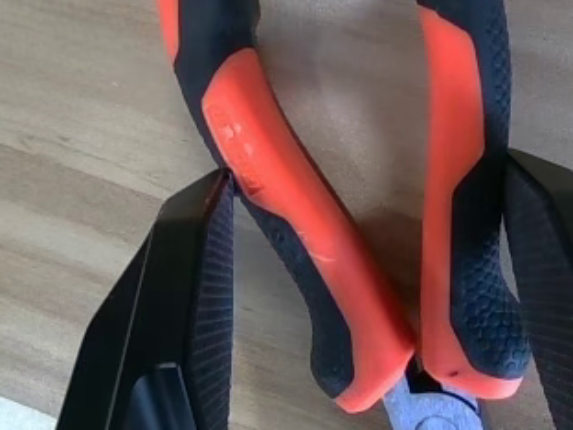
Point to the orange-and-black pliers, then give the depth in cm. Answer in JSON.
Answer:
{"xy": [452, 162], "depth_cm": 12.3}

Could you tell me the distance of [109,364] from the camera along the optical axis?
3.37 inches

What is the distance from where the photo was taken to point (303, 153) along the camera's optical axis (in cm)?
13.3

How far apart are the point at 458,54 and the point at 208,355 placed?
64 millimetres

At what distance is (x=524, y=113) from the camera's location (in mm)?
137

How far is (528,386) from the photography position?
0.151m

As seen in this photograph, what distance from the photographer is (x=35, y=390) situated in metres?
0.179

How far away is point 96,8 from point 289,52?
0.140 ft

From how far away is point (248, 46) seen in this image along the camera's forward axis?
0.131 metres

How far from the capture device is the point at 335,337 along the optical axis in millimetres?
135

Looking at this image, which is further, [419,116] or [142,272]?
[419,116]

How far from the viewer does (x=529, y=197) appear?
4.30 inches

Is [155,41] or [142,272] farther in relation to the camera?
[155,41]

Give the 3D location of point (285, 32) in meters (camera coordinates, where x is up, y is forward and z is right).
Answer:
(0.037, 0.144, 0.000)

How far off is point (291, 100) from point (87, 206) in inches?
2.08

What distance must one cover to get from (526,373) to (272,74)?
0.081m

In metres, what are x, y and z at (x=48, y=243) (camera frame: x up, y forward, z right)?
(-0.006, 0.169, -0.054)
